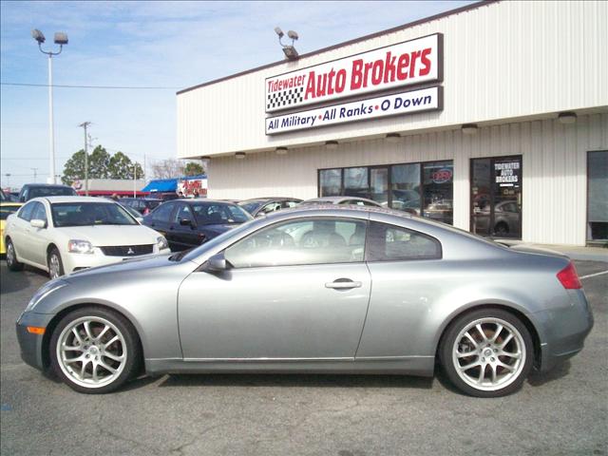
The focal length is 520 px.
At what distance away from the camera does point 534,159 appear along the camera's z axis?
14.0 meters

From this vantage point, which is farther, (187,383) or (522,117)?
(522,117)

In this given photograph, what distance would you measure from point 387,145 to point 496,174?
394cm

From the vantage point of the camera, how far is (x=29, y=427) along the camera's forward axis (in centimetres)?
356

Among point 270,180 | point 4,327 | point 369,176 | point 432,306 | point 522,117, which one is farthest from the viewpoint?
point 270,180

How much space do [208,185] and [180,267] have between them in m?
21.9

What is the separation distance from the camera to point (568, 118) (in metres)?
12.8

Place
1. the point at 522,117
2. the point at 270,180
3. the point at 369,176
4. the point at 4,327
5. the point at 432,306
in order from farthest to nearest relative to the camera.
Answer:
the point at 270,180
the point at 369,176
the point at 522,117
the point at 4,327
the point at 432,306

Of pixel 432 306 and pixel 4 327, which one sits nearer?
pixel 432 306

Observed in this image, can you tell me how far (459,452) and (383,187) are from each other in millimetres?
15065

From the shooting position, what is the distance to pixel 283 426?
138 inches

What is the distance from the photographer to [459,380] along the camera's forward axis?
3891mm

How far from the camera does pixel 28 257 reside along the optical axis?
9.40 m

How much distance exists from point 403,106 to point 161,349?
1290 centimetres

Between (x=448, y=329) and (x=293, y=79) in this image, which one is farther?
(x=293, y=79)

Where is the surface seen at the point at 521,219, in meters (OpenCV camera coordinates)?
(5.99, -0.22, 14.46)

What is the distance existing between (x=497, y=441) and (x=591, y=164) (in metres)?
11.9

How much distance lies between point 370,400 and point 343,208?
59.9 inches

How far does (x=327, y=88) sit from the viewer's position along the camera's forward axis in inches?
696

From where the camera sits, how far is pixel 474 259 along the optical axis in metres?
4.00

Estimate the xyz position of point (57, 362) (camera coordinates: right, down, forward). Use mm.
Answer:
(-1924, 1049, 4090)

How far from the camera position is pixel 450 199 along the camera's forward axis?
1596 cm

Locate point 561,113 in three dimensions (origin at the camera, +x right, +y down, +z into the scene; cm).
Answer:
(633, -281, 1286)
